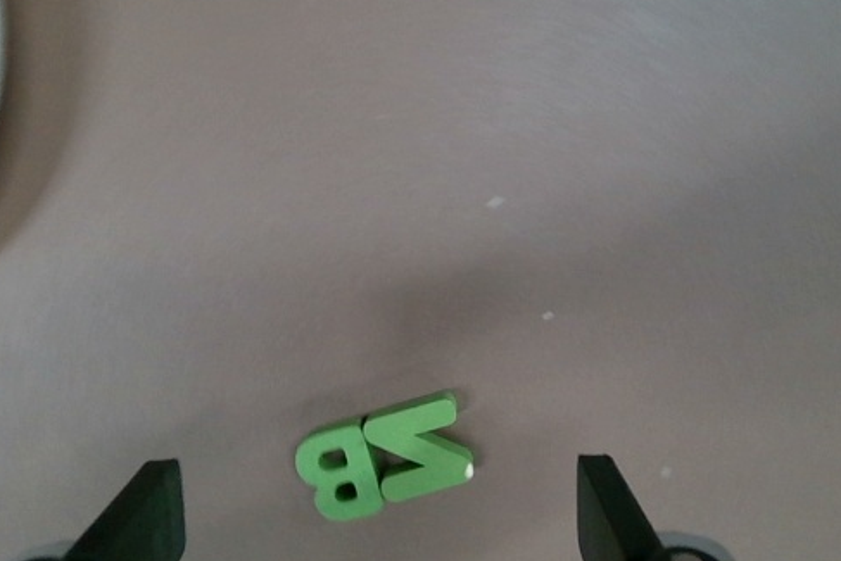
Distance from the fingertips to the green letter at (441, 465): 6.2 centimeters.
